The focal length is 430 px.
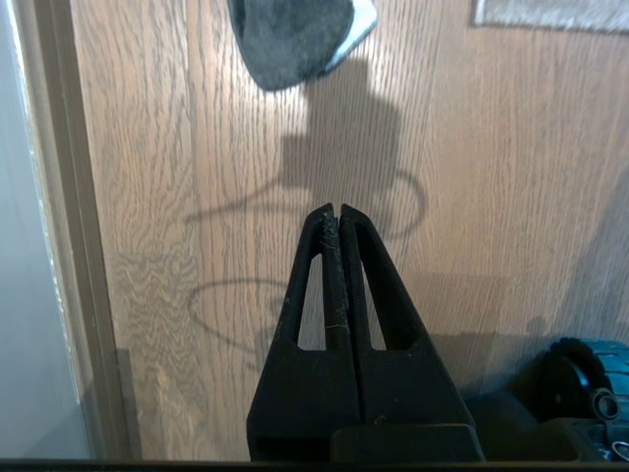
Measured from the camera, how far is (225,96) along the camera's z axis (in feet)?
1.491

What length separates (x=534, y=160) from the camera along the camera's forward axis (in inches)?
18.98

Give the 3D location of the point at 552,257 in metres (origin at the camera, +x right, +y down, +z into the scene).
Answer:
(0.285, 0.026, 0.524)

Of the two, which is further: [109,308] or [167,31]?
[109,308]

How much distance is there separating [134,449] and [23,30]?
0.568 meters

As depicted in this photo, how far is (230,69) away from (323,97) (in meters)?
0.101

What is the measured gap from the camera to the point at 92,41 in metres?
0.431

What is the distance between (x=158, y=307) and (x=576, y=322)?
1.759 feet

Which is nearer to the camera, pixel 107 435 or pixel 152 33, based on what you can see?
pixel 152 33

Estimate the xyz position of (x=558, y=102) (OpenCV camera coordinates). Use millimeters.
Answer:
(255, -140, 459)

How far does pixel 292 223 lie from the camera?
50.7cm

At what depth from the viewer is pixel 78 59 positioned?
1.431 feet

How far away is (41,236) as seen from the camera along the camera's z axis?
1.381ft

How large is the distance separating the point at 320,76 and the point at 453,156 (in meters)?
0.169

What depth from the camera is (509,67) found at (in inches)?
17.58

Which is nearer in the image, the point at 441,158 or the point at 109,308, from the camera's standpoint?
the point at 441,158

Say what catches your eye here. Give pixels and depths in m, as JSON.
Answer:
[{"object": "cloth", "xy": [291, 39], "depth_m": 0.408}]

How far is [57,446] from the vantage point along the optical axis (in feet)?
1.548
